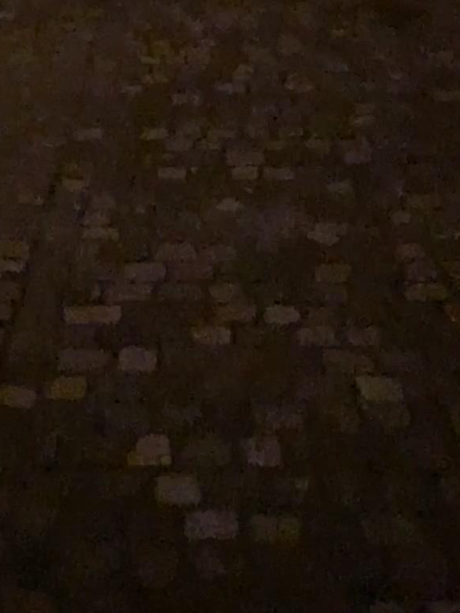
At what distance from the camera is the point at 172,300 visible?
8.96 ft

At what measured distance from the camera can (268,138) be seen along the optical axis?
3630 mm

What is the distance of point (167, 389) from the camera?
2.41m

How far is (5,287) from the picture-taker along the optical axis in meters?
2.76

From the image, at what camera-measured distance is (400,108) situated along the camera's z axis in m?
3.88

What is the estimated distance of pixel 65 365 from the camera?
248cm

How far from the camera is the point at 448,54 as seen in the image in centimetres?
433

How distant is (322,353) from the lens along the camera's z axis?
2.54m

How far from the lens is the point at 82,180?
3.32 m
